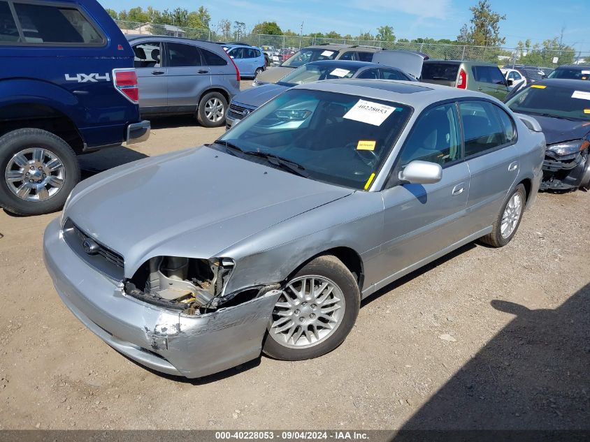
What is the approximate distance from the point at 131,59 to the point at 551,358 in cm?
522

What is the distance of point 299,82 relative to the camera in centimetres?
931

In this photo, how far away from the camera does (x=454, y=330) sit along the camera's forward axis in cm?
382

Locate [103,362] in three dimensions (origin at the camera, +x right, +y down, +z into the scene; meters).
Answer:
(-1.21, 0.90, 3.15)

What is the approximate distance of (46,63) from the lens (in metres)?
5.10

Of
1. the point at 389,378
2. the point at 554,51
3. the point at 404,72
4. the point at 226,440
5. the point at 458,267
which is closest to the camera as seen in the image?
the point at 226,440

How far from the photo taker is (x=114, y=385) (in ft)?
9.75

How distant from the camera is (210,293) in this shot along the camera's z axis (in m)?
2.73

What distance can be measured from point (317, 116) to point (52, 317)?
253 centimetres

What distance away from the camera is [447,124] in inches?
161

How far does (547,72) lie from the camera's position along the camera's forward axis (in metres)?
27.2

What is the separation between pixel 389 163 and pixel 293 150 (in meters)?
0.78

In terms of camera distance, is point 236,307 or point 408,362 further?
point 408,362

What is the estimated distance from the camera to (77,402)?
282 centimetres

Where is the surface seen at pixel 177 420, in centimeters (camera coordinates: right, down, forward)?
(-65, 110, 274)

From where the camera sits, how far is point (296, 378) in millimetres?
3133

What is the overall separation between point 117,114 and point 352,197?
11.8ft

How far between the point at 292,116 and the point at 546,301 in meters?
2.74

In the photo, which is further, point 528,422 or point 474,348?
point 474,348

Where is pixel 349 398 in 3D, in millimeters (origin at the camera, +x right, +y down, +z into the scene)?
(328, 1075, 3004)

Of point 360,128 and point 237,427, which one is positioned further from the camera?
point 360,128

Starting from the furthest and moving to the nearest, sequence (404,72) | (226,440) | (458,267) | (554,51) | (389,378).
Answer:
(554,51)
(404,72)
(458,267)
(389,378)
(226,440)

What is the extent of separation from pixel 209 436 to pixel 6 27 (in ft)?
15.2
